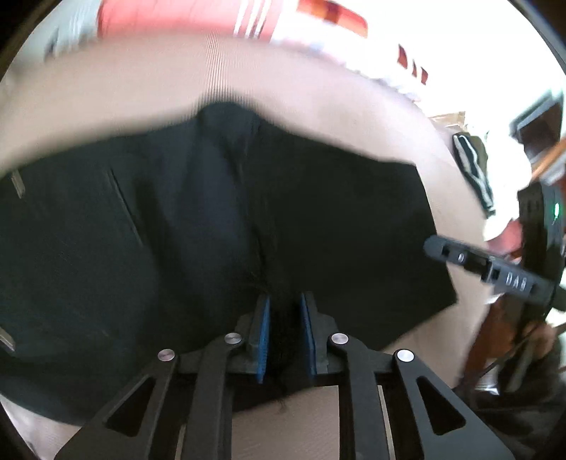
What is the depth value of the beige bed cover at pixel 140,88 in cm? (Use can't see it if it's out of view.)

17.3

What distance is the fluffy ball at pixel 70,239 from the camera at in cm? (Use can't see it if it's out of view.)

can't see it

